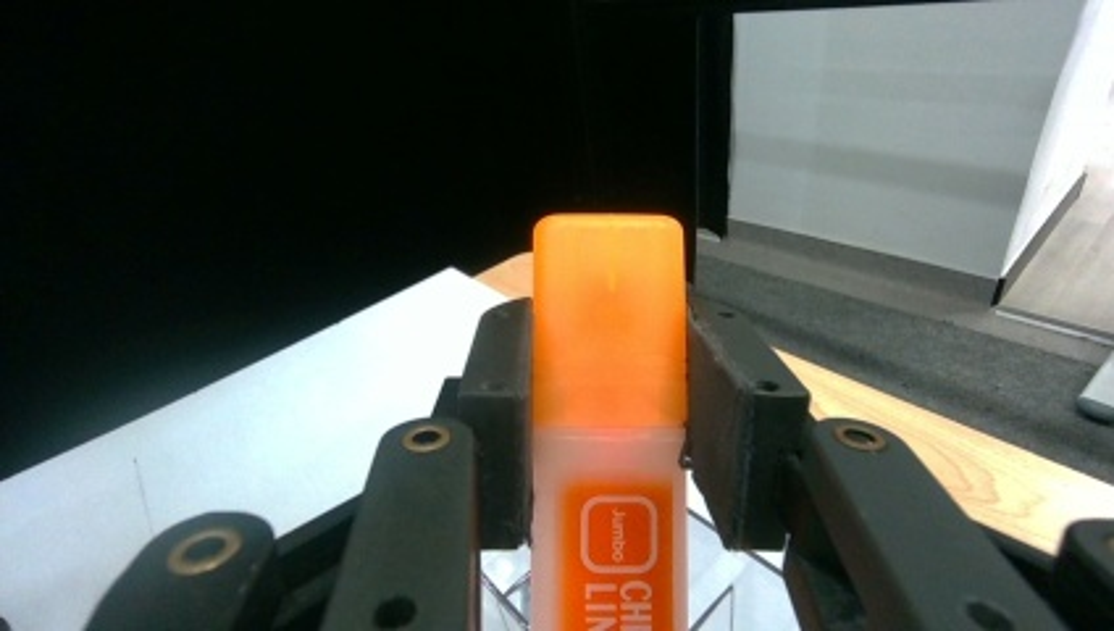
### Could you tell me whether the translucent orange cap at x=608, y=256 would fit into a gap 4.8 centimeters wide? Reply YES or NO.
YES

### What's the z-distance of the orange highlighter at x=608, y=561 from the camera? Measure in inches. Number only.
3.5

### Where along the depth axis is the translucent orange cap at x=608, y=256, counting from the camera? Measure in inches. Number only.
3.7

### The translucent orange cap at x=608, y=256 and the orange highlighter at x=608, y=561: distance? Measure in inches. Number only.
1.9

